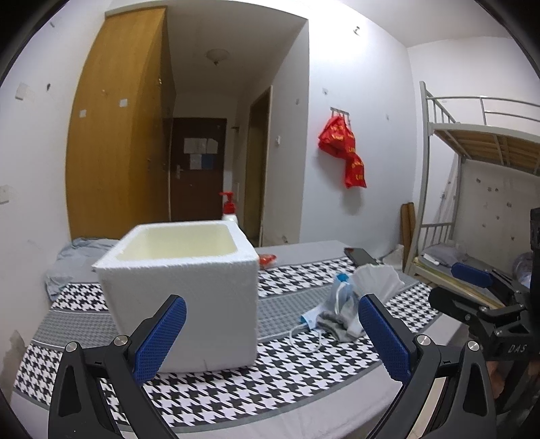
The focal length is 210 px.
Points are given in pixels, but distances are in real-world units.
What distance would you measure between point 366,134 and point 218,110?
2.965 meters

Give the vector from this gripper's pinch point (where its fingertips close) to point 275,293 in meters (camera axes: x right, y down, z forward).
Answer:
(0.010, 0.091, 0.306)

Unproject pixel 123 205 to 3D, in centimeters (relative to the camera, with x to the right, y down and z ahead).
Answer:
(-103.3, -20.5, 117.6)

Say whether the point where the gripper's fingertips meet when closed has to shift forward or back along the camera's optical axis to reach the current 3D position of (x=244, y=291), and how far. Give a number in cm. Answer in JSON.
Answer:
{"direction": "forward", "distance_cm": 7.4}

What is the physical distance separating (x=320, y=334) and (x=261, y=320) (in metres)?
0.107

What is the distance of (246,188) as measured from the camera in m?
2.936

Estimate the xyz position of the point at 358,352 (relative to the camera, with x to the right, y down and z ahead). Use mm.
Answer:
(137, 183, 268)

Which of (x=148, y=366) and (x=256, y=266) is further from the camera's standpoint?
(x=256, y=266)

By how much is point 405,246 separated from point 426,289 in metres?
1.979

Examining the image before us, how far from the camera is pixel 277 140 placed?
189.1 centimetres

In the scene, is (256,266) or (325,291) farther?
(325,291)

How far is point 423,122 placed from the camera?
1035mm

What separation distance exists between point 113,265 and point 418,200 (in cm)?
276.9

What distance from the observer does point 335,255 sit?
66.7 centimetres

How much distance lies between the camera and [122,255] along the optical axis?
19.7cm

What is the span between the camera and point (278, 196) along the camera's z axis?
1.980 meters

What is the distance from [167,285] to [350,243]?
1896 mm

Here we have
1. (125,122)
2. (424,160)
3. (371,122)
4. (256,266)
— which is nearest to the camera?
(256,266)

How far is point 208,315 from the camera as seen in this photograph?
20.0cm

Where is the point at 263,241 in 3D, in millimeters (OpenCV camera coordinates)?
(-100, 80, 2442)

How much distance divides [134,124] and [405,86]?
9.295 ft

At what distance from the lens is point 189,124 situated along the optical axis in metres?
3.271

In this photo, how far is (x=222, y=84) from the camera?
2.860 meters

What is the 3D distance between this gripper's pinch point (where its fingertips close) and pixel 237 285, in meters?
0.079

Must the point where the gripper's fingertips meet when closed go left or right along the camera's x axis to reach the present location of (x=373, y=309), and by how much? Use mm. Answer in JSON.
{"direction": "right", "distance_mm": 51}

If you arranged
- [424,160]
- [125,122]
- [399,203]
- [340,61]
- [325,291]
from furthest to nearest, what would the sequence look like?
[399,203] → [340,61] → [424,160] → [125,122] → [325,291]

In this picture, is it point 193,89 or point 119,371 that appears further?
point 193,89
